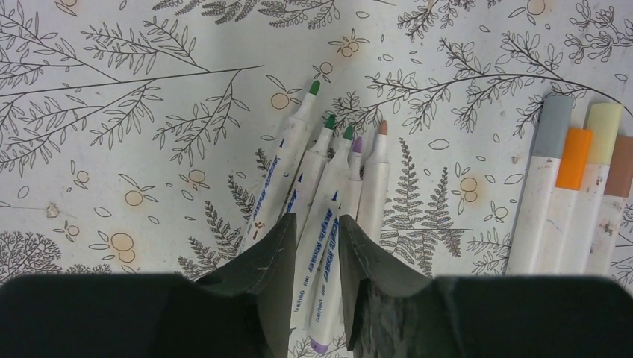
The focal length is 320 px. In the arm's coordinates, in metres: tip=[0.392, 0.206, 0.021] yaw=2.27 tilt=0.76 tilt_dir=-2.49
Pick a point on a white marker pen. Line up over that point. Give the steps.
White marker pen: pixel (554, 117)
Where the gripper would land: (317, 218)
Error right in the image ≈ 0.119 m
Error up in the image ≈ 0.047 m
Image right, in the arm's axes = (cos(yaw), sin(yaw)) = (cos(2.27), sin(2.27)) = (-0.644, 0.765)
Image up, in the arm's axes = (-sin(yaw), cos(yaw)) = (-0.765, -0.644)
Move = error right × image right + error up × image up = 0.119 × (-0.644, 0.765) + 0.047 × (-0.765, -0.644) = (-0.113, 0.061) m
Target = tip + move = (0.392, 0.206) + (-0.113, 0.061) = (0.279, 0.267) m
Length of the move = √((-0.113)² + 0.061²) = 0.128 m
Lined up before the move (within 0.02 m)? 0.128 ≥ 0.02, so no
